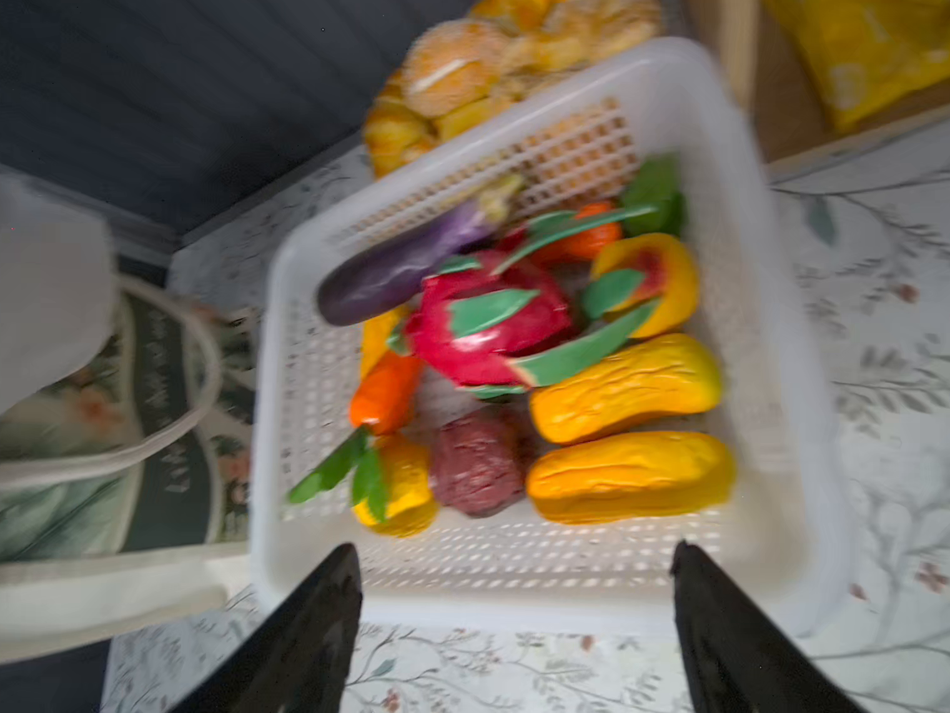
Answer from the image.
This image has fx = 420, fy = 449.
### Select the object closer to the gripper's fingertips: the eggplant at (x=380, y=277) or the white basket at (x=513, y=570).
white basket

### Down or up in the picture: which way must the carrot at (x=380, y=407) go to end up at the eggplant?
up

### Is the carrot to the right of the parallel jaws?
no

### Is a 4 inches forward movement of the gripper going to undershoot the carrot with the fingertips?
yes

